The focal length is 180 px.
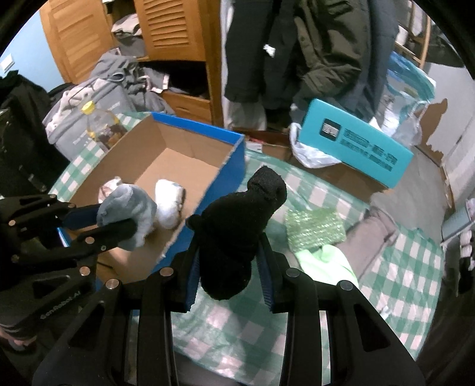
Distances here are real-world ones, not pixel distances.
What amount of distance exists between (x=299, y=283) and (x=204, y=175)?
0.327 metres

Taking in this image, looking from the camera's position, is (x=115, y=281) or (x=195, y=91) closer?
(x=115, y=281)

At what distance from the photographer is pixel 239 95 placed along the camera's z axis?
20.51 inches

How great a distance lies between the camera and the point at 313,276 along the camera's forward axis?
0.806 feet

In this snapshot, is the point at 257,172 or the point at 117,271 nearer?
the point at 257,172

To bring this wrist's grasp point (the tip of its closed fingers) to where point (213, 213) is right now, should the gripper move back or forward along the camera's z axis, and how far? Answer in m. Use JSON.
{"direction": "back", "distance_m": 0.019}

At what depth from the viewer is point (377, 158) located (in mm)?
375

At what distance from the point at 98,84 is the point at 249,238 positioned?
2.462ft

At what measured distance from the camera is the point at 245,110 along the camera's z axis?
2.403ft

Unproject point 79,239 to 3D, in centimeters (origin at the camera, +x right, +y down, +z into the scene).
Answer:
(-10.3, 3.2, 9.0)

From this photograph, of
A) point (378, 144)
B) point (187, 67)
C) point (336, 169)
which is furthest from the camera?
point (187, 67)

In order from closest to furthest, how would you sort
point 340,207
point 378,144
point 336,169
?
point 340,207
point 378,144
point 336,169

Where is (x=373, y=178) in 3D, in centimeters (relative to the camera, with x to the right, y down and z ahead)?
(42.0, -3.9, 41.3)

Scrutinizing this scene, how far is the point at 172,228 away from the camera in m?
0.305

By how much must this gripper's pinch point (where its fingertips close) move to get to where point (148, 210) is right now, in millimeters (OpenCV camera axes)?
(-70, -21, 16)

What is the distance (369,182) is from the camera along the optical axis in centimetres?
44.6

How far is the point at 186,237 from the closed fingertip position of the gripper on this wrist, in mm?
109

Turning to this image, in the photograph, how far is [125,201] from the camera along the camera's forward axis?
121mm

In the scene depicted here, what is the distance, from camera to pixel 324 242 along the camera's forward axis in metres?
0.268

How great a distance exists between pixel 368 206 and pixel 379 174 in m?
0.183

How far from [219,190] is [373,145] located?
427 millimetres

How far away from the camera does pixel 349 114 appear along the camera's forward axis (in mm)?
359

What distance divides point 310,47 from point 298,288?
0.590 m

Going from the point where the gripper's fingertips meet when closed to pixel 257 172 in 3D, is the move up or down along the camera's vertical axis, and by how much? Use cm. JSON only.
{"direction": "up", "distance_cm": 4.8}

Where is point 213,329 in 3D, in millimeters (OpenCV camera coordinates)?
(-25, 211, 222)

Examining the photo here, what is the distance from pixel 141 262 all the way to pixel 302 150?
0.475 metres

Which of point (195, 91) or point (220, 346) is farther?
point (195, 91)
